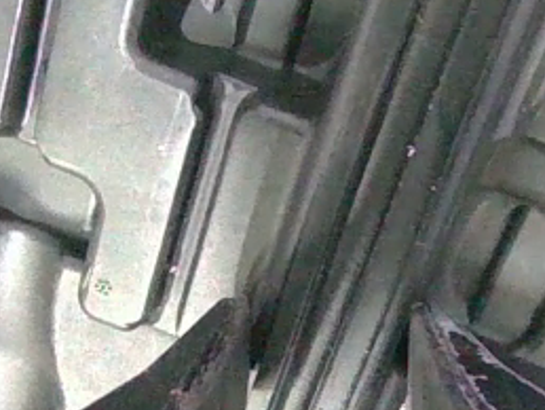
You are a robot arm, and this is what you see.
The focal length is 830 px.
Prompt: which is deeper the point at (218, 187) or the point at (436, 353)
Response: point at (218, 187)

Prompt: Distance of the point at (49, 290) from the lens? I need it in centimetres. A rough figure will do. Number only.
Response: 17

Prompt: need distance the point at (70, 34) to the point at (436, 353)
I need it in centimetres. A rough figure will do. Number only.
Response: 8

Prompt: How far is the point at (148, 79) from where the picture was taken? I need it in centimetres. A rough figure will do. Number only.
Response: 14

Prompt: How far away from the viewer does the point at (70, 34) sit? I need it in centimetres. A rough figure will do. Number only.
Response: 14

